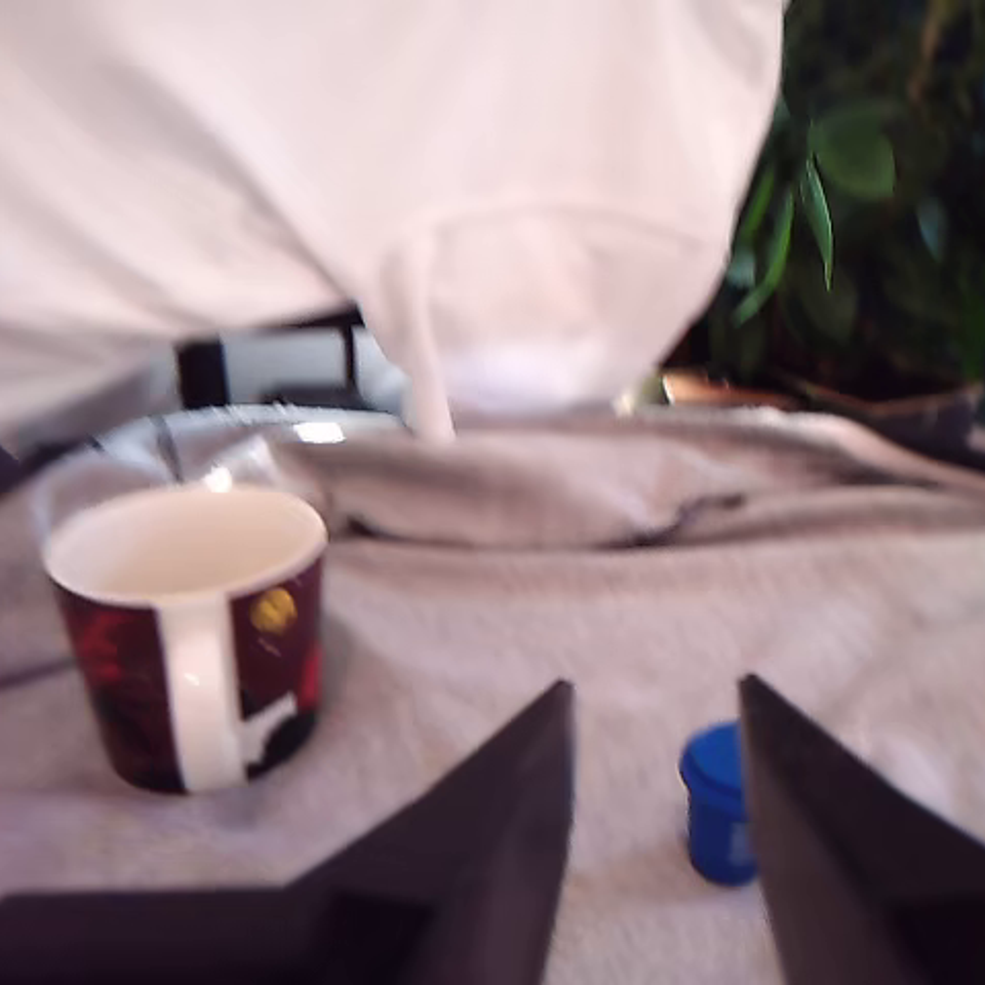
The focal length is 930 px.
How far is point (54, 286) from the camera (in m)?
0.37
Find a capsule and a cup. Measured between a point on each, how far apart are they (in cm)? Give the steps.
Capsule: pixel (717, 807), depth ~ 26.9 cm
Cup: pixel (189, 639), depth ~ 28.2 cm
Difference in the image plane ~ 16.5 cm
Depth difference = 28.2 - 26.9 = 1.3 cm
Total distance = sqrt(difference in the image plane**2 + depth difference**2) = sqrt(16.5**2 + 1.3**2) = 16.6 cm
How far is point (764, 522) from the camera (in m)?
0.48
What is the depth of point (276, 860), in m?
0.28
